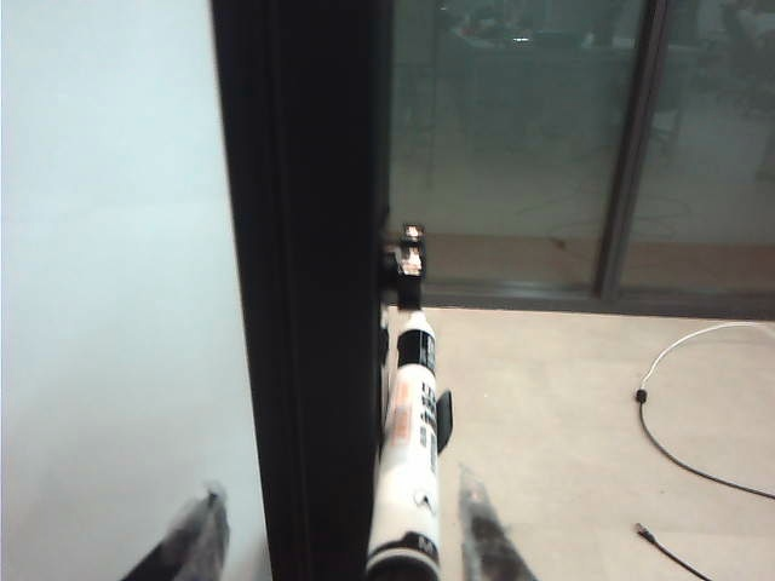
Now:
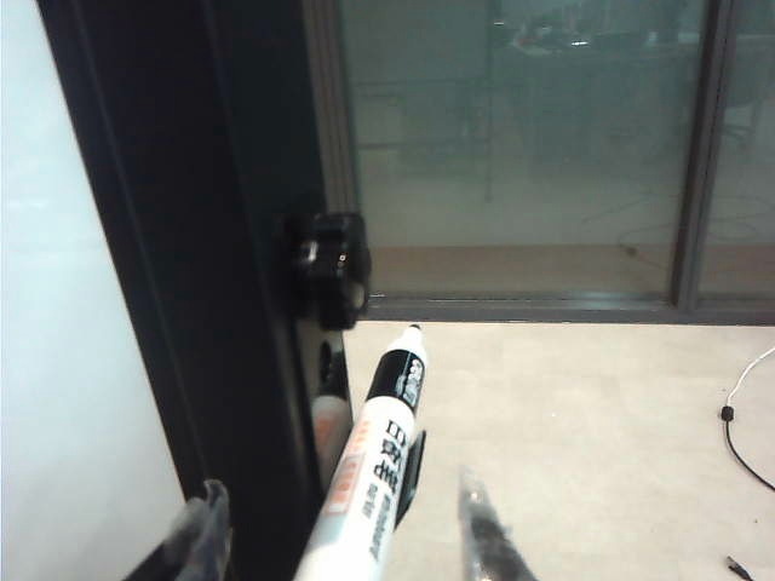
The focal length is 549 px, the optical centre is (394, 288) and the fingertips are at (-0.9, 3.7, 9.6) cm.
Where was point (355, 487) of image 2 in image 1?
[410, 427]
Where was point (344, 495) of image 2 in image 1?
[404, 433]
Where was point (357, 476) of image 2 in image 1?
[410, 420]
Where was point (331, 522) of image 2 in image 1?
[399, 450]
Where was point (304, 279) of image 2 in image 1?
[393, 275]
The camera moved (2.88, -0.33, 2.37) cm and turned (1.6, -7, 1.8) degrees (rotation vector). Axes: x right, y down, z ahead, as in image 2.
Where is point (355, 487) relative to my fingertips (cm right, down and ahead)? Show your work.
Match in image 1: (410, 427)
Lens distortion: small
Without the rotation = (410, 427) rotated by (-1.6, 7, -1.8) degrees = (483, 444)
Parallax in x = 483 - 355 = 128 px
Pixels from centre = 483 - 394 = 89 px
Depth = (focal length × move right - pixels from centre × move ahead) / parallax = (549 × 2.88 - 89 × 2.37) / 128 = (1581.12 - 210.93) / 128 = 1370.19 / 128 = 10.7 cm
Right of the camera = (x - centre x) × depth / focal length = (355 - 394) × 10.7 / 549 = -0.8 cm
Down from the camera = (y - centre y) × depth / focal length = (487 - 288) × 10.7 / 549 = 3.9 cm
From the fingertips = (right, down, depth) - fingertips = (-0.8, 3.9, 10.7) - (-0.9, 3.7, 9.6) = (0.1, 0.2, 1.1) cm
Would the fingertips close on that exact spot? maybe
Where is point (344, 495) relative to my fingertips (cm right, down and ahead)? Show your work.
Match in image 1: (404, 433)
Lens distortion: small
Without the rotation = (404, 433) rotated by (-1.6, 7, -1.8) degrees = (477, 450)
Parallax in x = 477 - 344 = 133 px
Pixels from centre = 477 - 394 = 83 px
Depth = (focal length × move right - pixels from centre × move ahead) / parallax = (549 × 2.88 - 83 × 2.37) / 133 = (1581.12 - 196.71) / 133 = 1384.41 / 133 = 10.4 cm
Right of the camera = (x - centre x) × depth / focal length = (344 - 394) × 10.4 / 549 = -0.9 cm
Down from the camera = (y - centre y) × depth / focal length = (495 - 288) × 10.4 / 549 = 3.9 cm
From the fingertips = (right, down, depth) - fingertips = (-0.9, 3.9, 10.4) - (-0.9, 3.7, 9.6) = (0.0, 0.2, 0.8) cm
Would the fingertips close on that exact spot? maybe
